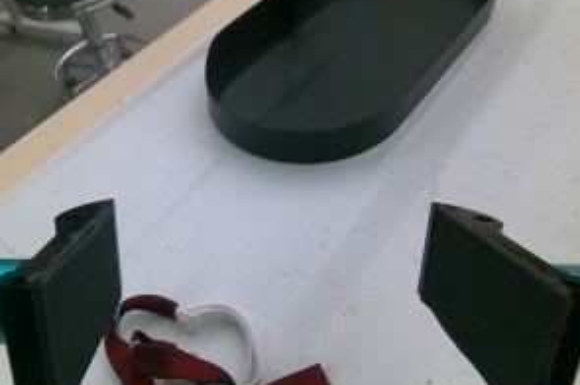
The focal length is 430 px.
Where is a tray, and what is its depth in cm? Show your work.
Position in the image: (327, 63)
Opposite edges: (207, 66), (449, 66)
Size in pixels = 449 − 207 = 242 px
Physical size ≈ 17.8 cm
Distance = focal length × physical size ÷ size in pixels = 430 × 17.8 ÷ 242 = 31.6 cm
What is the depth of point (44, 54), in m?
1.687
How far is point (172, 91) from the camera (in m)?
0.355
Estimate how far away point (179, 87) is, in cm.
35.8
